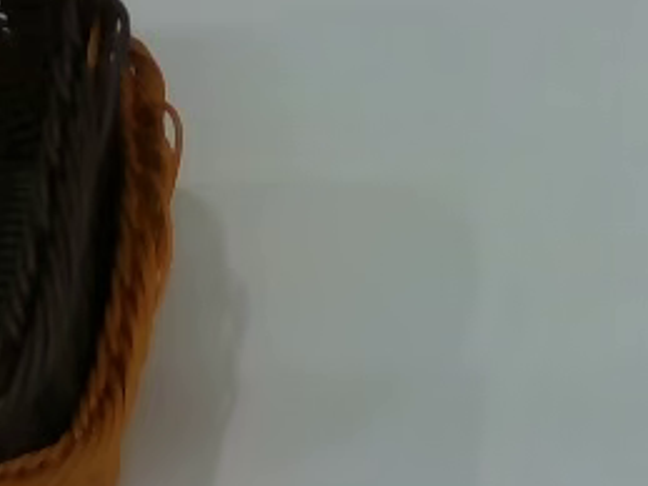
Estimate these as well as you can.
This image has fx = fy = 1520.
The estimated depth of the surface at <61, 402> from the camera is 467 millimeters.
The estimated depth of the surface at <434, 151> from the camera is 610 millimeters.
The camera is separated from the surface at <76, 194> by 482 millimeters.
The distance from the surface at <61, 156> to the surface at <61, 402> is 79 millimeters.
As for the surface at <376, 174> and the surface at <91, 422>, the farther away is the surface at <376, 174>.
